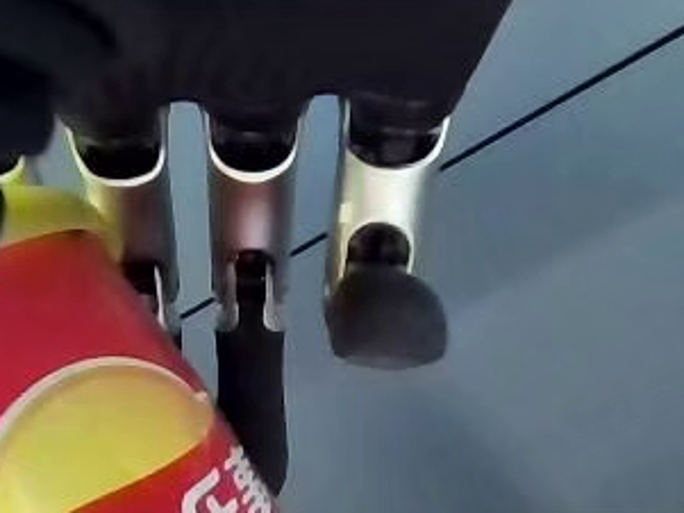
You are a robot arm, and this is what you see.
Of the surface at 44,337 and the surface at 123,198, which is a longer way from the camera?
The surface at 123,198.
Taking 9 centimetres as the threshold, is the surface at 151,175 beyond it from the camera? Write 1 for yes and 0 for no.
1
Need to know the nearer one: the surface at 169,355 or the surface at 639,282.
The surface at 169,355.
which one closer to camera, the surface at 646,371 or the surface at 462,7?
The surface at 462,7.
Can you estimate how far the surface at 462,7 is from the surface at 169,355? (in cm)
5.5 centimetres.
